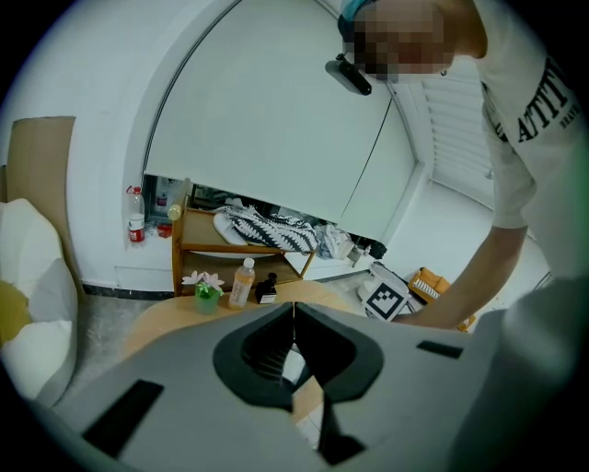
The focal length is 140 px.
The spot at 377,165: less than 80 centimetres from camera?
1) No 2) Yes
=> 1)
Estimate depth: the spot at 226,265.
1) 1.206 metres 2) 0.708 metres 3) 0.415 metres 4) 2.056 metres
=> 2)
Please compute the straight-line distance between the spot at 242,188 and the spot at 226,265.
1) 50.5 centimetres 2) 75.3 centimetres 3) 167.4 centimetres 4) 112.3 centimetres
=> 1)
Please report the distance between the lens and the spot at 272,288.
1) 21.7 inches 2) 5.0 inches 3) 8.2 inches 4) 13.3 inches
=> 1)
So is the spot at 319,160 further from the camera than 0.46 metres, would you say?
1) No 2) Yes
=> 2)
